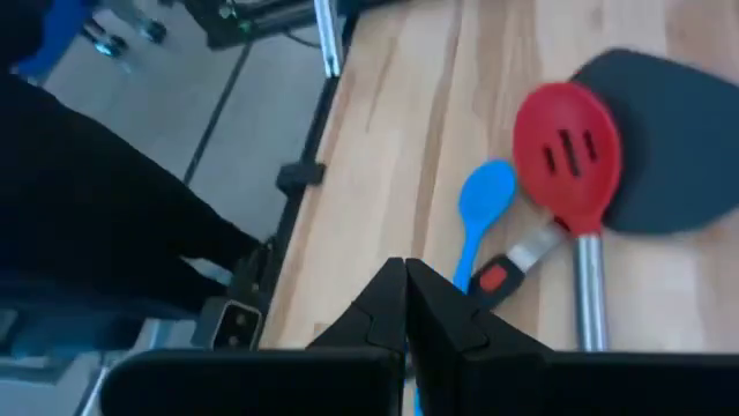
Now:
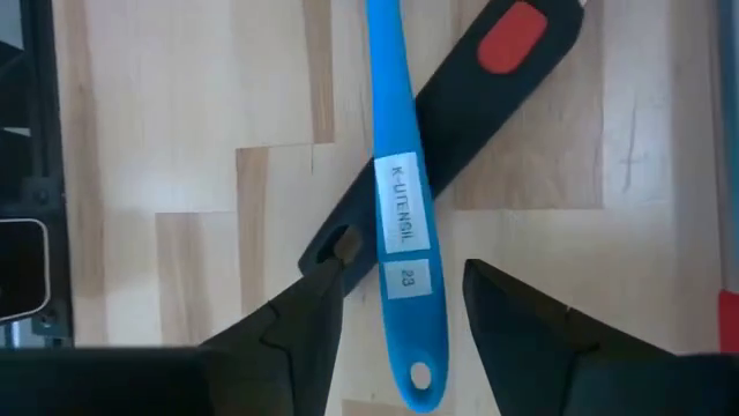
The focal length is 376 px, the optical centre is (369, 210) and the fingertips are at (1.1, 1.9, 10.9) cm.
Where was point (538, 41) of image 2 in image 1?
[503, 281]
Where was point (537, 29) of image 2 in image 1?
[503, 276]
